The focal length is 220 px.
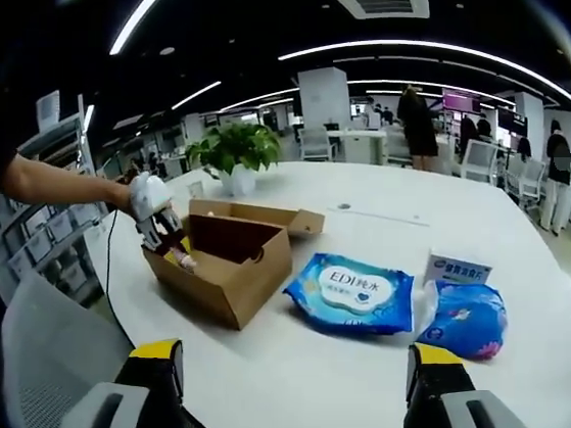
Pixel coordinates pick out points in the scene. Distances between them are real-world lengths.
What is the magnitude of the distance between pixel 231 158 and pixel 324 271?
55.2 cm

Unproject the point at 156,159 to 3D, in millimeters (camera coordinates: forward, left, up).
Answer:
(5356, 3700, 1684)

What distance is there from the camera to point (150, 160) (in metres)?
5.247

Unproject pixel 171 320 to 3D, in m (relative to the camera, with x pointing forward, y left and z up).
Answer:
(0.306, 0.203, -0.177)

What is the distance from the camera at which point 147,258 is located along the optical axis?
0.397m

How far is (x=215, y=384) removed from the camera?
197 millimetres

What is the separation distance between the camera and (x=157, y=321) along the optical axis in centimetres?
30.4

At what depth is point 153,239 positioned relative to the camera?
35.9cm

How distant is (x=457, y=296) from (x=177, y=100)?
6.716 m

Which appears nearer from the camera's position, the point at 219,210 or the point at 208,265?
the point at 208,265

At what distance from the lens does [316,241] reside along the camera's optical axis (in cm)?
47.1

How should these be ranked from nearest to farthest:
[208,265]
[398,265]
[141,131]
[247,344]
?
[247,344] → [398,265] → [208,265] → [141,131]

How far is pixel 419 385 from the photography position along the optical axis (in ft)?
0.172

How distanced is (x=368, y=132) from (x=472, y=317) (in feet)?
11.877

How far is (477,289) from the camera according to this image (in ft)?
0.602

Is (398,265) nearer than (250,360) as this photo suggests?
No

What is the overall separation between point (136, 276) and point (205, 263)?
0.213 meters

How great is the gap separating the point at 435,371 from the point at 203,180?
146.9 cm

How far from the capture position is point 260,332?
27.2cm

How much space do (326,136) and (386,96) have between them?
11.712 feet

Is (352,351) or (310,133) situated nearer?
(352,351)

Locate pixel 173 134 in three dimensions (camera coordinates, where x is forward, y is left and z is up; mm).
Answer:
(5494, 3291, 2453)

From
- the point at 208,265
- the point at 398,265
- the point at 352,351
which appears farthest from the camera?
the point at 208,265
